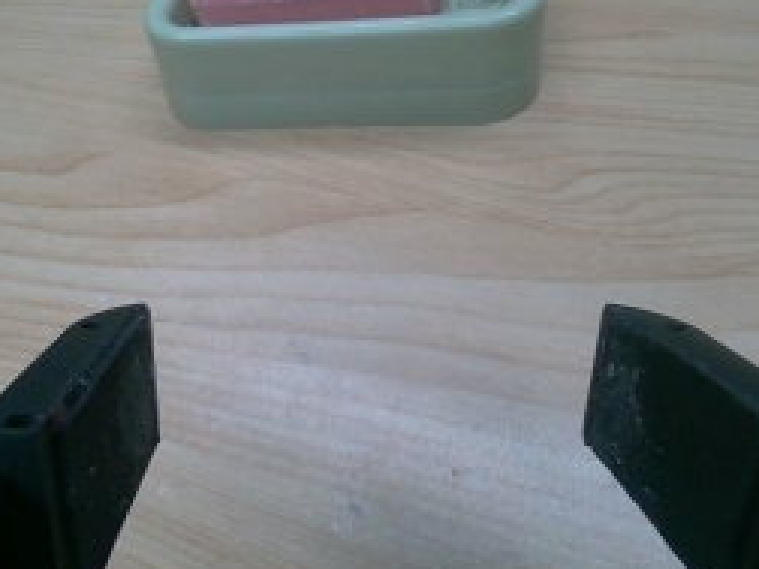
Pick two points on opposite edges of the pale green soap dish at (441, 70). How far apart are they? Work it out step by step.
Actual span ≈ 11.5 cm
Edge pixels: (152, 45), (540, 45)
Apparent span = 540 - 152 = 388 px
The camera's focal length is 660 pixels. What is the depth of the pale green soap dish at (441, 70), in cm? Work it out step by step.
Depth = focal length × actual span / apparent span = 660 × 11.5 / 388 = 19.6 cm
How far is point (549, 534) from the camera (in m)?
0.131
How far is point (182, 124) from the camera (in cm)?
22.1
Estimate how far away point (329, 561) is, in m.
0.134
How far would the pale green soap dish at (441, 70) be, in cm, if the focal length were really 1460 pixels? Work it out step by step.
Depth = focal length × actual span / apparent span = 1460 × 11.5 / 388 = 43.3 cm
